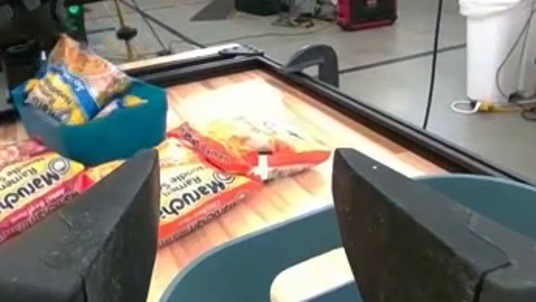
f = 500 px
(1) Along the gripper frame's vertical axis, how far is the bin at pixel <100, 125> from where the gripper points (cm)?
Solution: down: 16.8
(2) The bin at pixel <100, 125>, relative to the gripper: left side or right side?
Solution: left
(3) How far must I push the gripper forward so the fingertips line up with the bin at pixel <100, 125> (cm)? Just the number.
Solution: 37.0
